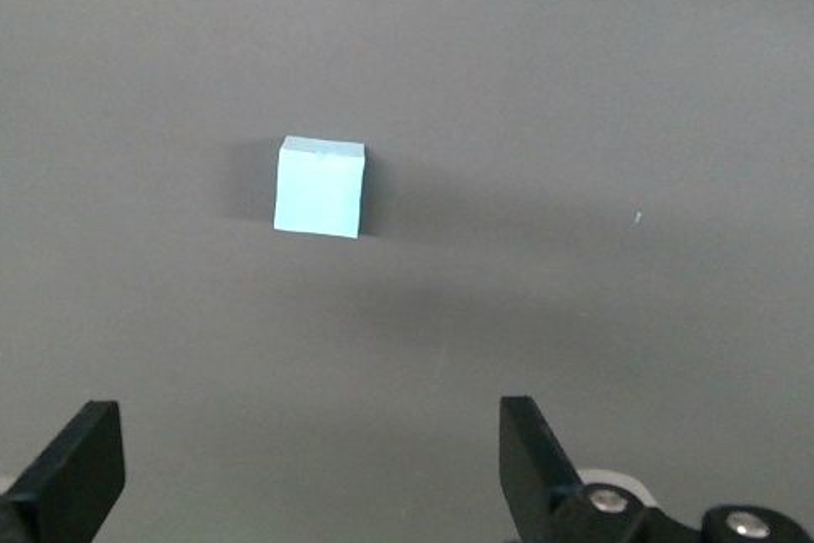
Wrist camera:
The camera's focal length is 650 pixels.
Query: fingertips to the light blue block under 10 cm?
Result: nope
